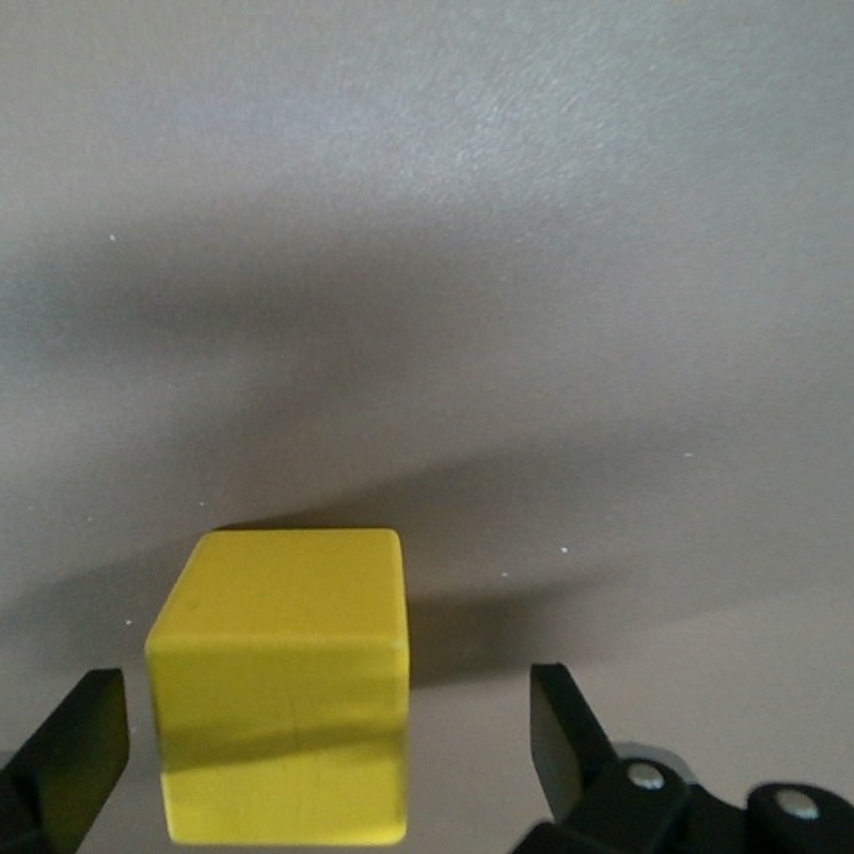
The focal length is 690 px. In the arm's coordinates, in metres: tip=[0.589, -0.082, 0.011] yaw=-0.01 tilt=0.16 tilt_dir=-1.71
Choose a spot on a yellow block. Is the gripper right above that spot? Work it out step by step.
Yellow block: pixel (280, 701)
Going straight down, the gripper lands at: (329, 680)
Offset right in the picture ≈ -0.007 m
Offset up in the picture ≈ 0.015 m (measured parallel to the ground, though from here the point appears below the landing spot)
Picture right, in the arm's axes = (cos(yaw), sin(yaw)) = (cos(-0.01), sin(-0.01)) = (1.000, -0.010)
Picture up, in the arm's axes = (-sin(yaw), cos(yaw)) = (0.010, 1.000)
Move = offset right * picture right + offset up * picture up = -0.007 * (1.000, -0.010) + 0.015 * (0.010, 1.000) = (-0.007, 0.015) m
Target = tip + move = (0.589, -0.082) + (-0.007, 0.015) = (0.582, -0.067) m
Distance to move = sqrt((-0.007)^2 + 0.015^2) = 0.017 m
Lined up (within 0.02 m)? 0.017 < 0.02, so yes
